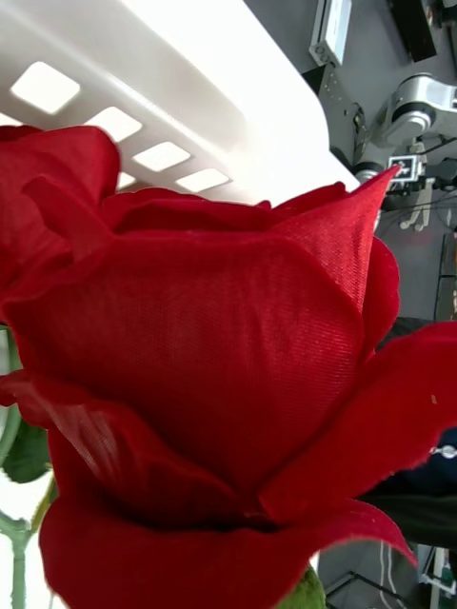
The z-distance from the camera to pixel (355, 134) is 161 centimetres.
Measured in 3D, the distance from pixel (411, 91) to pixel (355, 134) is 36 centimetres.
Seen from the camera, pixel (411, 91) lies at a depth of 126 centimetres.
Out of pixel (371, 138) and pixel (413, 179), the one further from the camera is pixel (371, 138).
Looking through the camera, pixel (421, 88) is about 124 centimetres away.
